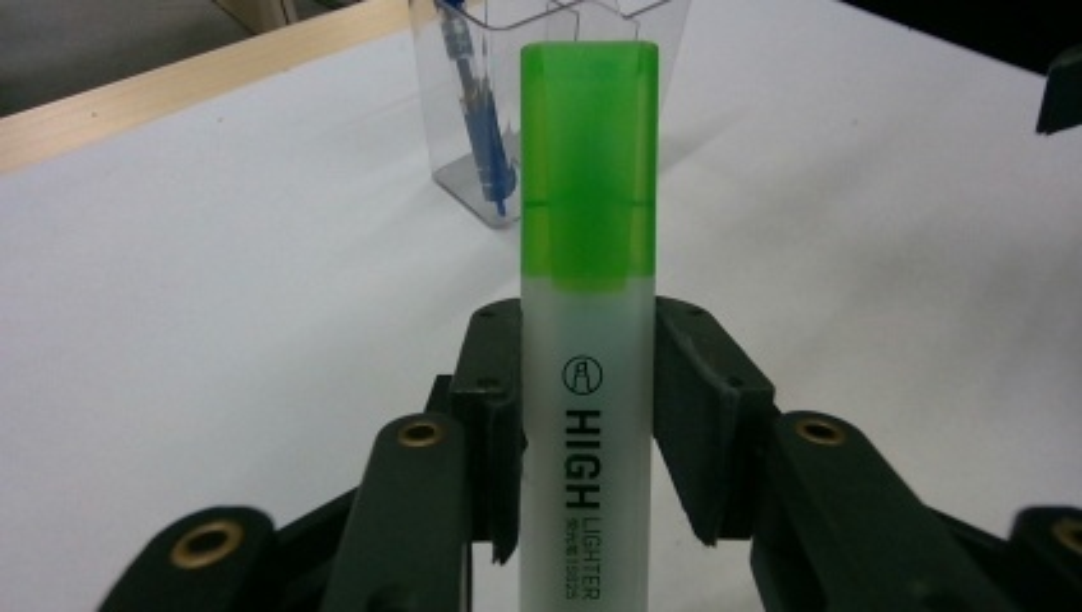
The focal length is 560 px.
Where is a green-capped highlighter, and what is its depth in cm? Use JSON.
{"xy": [588, 320], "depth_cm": 8.1}
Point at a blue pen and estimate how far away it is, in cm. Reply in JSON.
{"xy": [475, 121], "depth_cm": 23.9}
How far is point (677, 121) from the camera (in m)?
0.345
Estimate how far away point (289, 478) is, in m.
0.197
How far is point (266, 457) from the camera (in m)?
0.201
